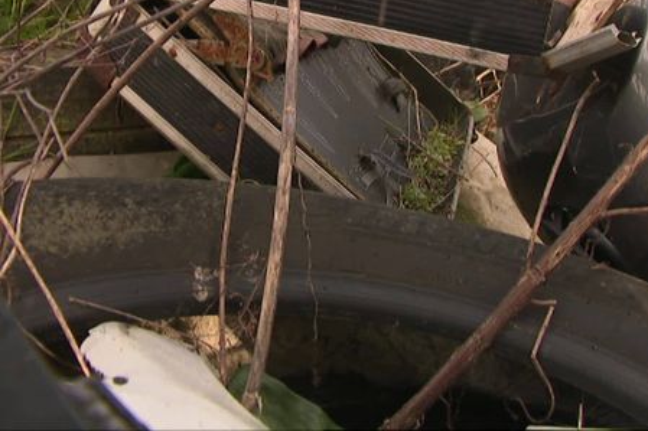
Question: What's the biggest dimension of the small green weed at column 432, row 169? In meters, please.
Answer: 0.1 metres

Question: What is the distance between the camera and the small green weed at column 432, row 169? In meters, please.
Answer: 1.6 metres

